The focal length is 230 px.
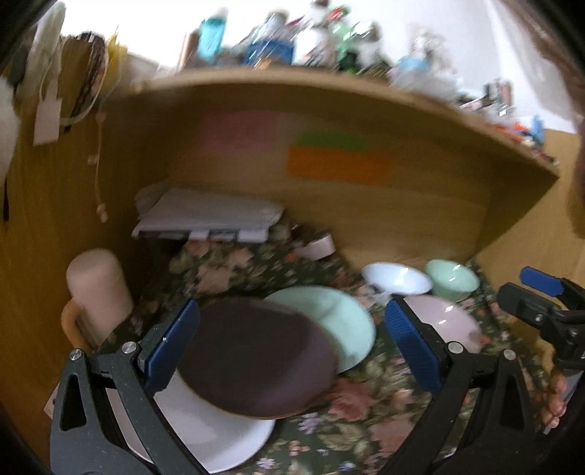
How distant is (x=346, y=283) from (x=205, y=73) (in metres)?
0.41

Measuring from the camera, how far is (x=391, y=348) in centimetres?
28.2

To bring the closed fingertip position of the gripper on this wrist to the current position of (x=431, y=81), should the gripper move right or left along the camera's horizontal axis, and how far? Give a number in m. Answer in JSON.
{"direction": "right", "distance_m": 0.133}

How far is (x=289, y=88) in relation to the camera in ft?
0.69

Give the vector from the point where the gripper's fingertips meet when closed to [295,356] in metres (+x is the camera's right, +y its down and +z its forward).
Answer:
(0.003, 0.112, 0.113)

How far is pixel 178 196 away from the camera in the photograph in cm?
37.1

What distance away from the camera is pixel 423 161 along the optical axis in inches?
15.55

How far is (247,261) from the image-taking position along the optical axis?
33.3 cm

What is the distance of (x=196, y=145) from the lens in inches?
15.72

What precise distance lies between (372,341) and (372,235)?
9.61 inches

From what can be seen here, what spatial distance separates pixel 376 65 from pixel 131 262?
0.50 metres

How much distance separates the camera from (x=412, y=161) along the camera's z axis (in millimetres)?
397

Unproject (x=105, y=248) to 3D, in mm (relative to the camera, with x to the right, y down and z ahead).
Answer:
(-268, 18, 237)

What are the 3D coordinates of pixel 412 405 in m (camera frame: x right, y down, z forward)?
(0.147, 0.208, 0.185)

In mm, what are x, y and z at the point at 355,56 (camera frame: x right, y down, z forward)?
(92, -263, 240)

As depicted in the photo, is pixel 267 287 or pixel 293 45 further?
pixel 267 287

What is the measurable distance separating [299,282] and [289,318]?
0.272ft

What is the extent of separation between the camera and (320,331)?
0.28m

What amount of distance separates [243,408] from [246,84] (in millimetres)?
323

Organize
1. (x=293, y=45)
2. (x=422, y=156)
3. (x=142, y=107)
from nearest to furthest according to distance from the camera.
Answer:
(x=293, y=45)
(x=142, y=107)
(x=422, y=156)

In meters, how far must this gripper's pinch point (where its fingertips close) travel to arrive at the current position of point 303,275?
0.24

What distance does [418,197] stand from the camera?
426 millimetres

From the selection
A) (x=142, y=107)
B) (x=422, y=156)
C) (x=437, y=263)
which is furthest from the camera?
(x=437, y=263)

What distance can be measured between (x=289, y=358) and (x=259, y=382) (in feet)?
0.17

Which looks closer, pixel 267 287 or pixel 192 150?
pixel 267 287

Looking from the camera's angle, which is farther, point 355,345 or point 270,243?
point 270,243

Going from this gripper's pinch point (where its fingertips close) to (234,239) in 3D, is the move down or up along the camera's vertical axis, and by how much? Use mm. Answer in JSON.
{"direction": "up", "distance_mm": 30}
